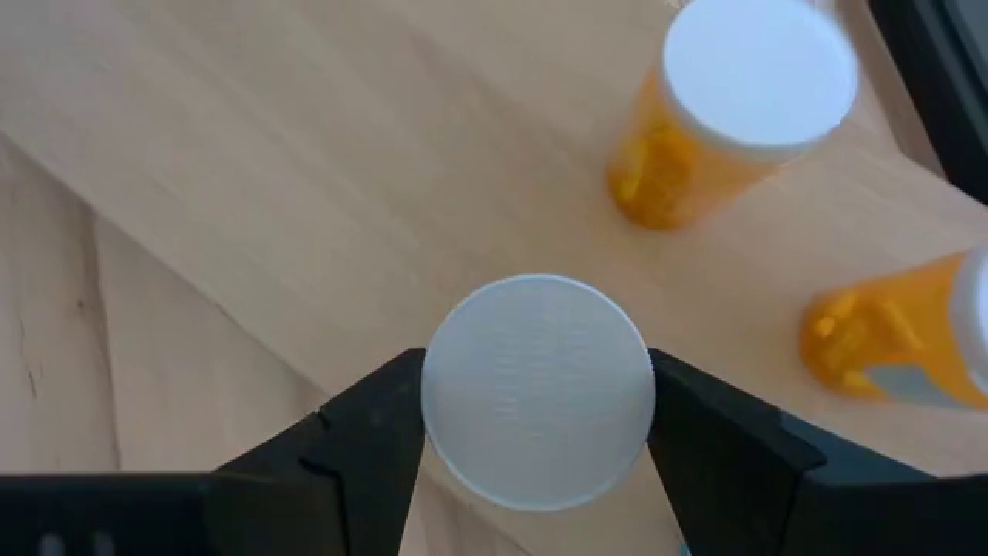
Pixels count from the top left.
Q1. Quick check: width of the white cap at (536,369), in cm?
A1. 4.4cm

